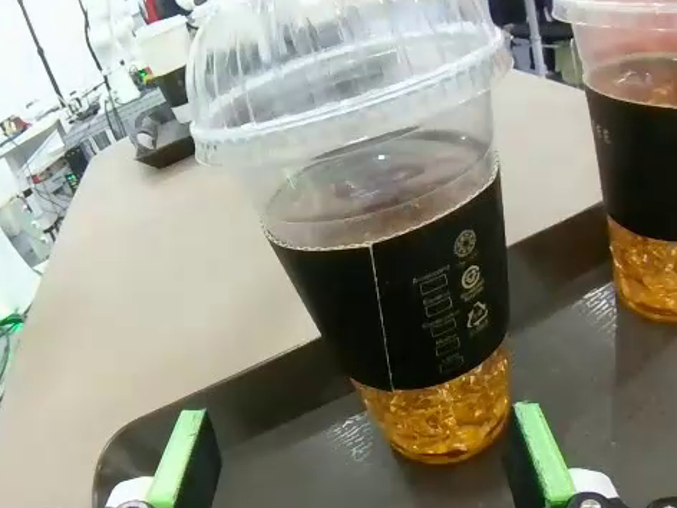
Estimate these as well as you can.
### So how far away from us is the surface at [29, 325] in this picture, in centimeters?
42.3 centimeters

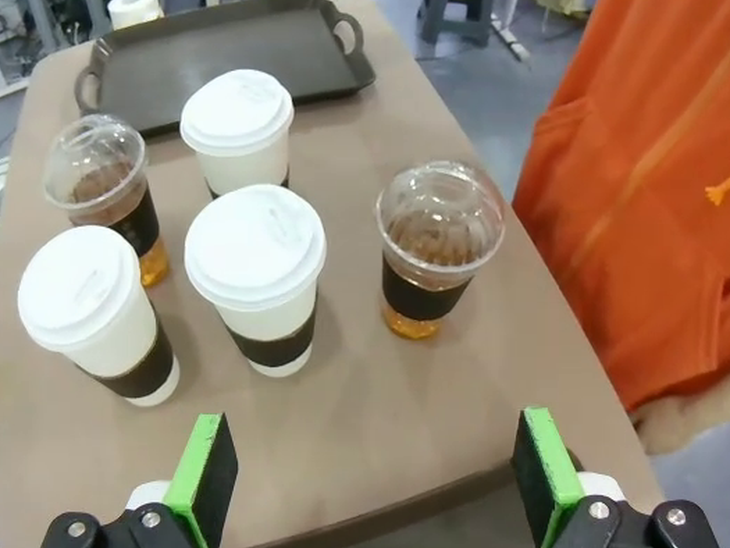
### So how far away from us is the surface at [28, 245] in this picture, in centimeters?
48.6 centimeters

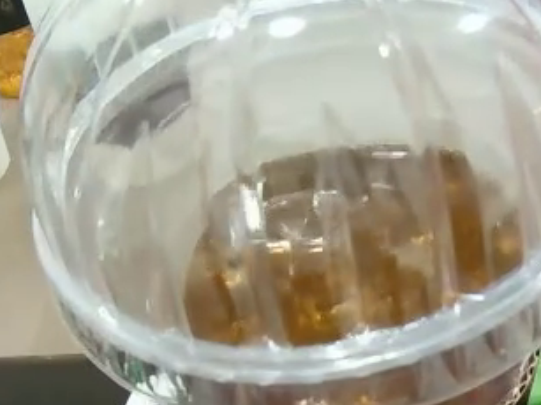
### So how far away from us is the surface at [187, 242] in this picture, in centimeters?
8.1 centimeters

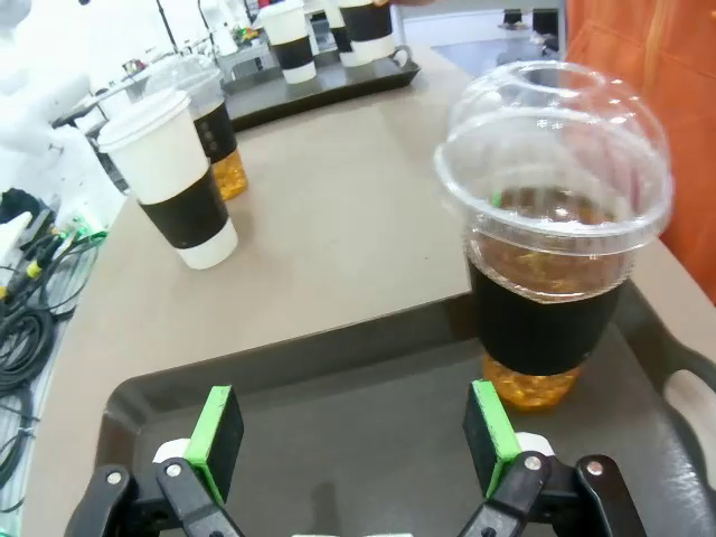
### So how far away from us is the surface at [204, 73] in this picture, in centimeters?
36.7 centimeters

